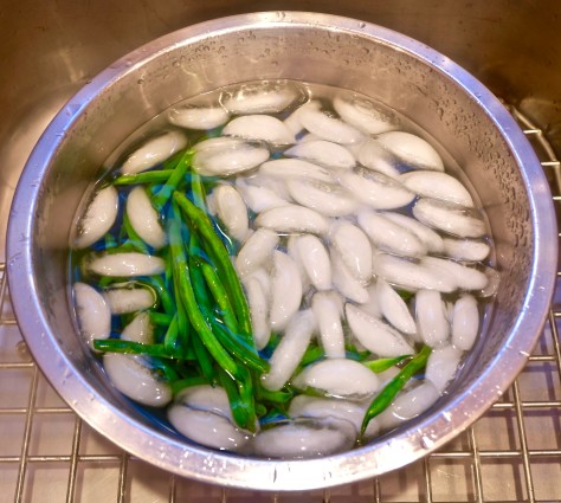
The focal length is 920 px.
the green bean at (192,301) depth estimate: 44.6 cm
